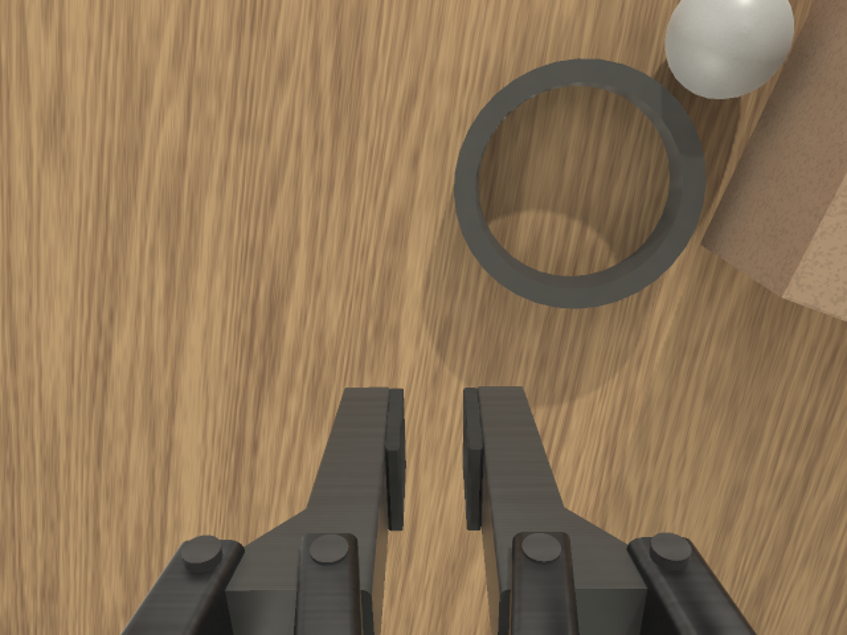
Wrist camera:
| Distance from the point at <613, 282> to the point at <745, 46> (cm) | 9.1 |
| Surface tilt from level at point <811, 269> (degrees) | 0 |
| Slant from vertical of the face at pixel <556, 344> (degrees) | 90 |
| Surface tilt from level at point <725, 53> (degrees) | 24 |
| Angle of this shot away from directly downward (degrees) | 17 |
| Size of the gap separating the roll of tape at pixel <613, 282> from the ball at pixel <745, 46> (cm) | 0.5 |
